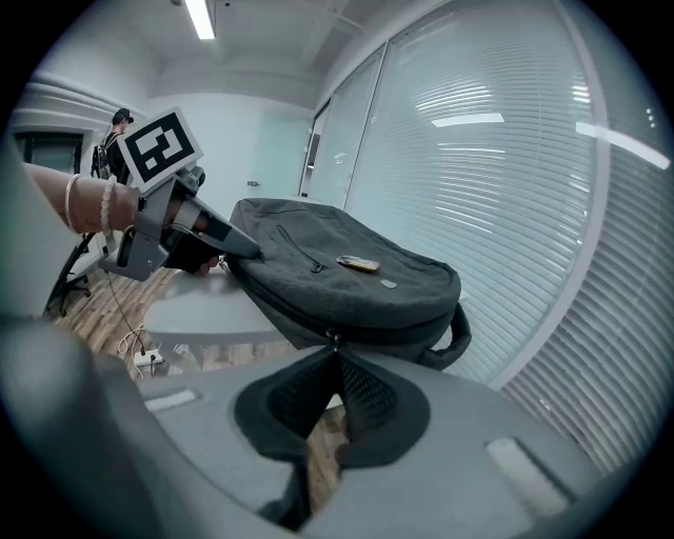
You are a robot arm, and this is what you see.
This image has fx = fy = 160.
depth of the point at (354, 139): 98.0 centimetres
the point at (423, 257) depth value: 31.2 centimetres
the point at (230, 190) depth: 232.2 centimetres
measured depth of the point at (364, 143): 87.0 centimetres
the point at (201, 198) depth estimate: 216.8 centimetres
the point at (231, 264) distance from lens: 18.2 centimetres
the point at (354, 139) to the point at (423, 257) straight line: 113.9 centimetres
